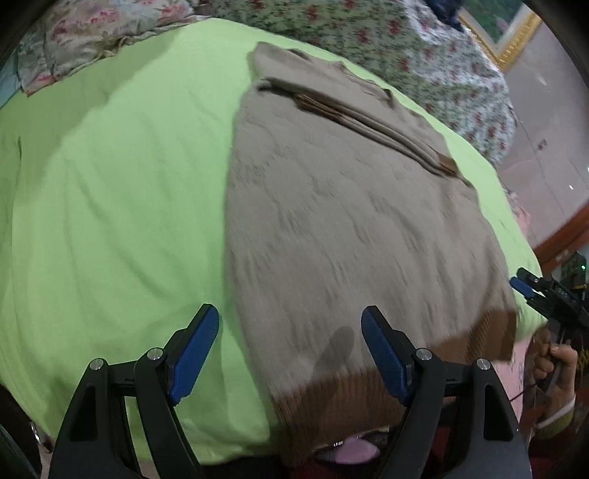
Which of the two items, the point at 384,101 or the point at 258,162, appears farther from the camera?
the point at 384,101

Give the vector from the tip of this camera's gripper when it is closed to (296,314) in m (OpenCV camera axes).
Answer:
(0.002, 0.010, 0.019)

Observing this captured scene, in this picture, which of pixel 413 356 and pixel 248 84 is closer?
pixel 413 356

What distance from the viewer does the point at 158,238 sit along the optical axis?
135 millimetres

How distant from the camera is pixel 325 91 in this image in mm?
276

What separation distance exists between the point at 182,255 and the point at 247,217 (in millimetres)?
58

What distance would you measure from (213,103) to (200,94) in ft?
0.09

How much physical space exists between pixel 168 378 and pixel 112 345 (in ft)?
0.24

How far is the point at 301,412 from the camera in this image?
12.4 centimetres

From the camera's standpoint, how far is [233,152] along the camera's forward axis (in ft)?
0.64

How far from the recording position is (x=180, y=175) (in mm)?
162

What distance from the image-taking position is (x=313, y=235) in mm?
185

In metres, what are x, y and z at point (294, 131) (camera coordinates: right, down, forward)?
(0.002, -0.128, 0.231)

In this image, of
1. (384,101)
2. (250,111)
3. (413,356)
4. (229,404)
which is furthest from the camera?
(384,101)

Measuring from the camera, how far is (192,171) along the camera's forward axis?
16.9 centimetres

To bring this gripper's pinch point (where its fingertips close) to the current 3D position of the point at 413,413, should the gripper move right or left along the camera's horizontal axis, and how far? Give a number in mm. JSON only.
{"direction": "right", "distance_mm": 36}

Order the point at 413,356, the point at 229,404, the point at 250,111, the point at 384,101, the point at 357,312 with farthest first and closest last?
the point at 384,101, the point at 250,111, the point at 357,312, the point at 229,404, the point at 413,356

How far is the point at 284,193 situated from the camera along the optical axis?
7.57 inches

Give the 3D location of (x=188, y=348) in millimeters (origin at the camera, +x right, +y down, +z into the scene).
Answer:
(-42, 41, 78)

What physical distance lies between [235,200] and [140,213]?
75 mm

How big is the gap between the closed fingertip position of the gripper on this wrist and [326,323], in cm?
4.0

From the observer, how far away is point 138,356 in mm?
99

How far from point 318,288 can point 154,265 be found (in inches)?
4.59

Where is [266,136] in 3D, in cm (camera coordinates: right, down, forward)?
(-2.7, -11.4, 21.4)

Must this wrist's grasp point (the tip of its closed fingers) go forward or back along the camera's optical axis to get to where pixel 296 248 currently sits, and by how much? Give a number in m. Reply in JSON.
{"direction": "forward", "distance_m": 0.043}

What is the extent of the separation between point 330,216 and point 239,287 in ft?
0.34

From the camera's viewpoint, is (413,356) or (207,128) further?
(207,128)
